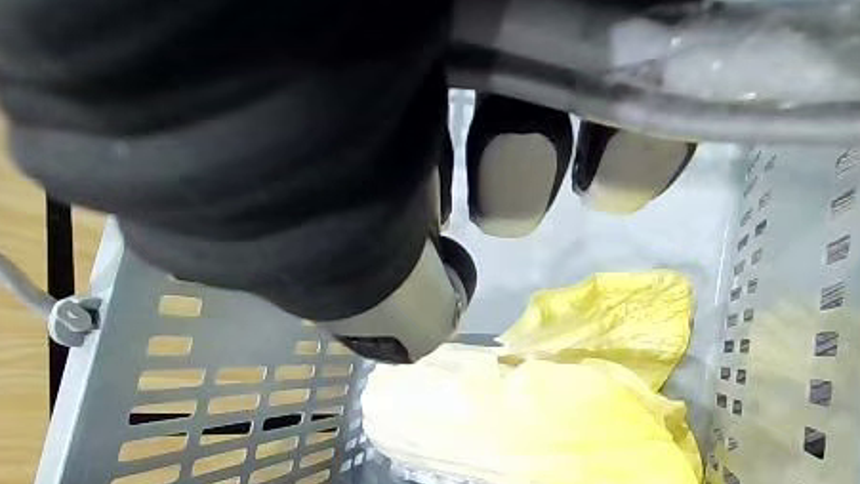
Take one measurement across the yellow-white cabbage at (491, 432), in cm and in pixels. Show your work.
True size ≈ 18.2 cm
Opposite edges: (367, 437), (689, 425)
Size in the image = √((689 - 367)² + (437 - 425)²) = 322 px
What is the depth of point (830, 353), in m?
0.157
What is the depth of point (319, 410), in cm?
34.1
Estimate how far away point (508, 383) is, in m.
0.317
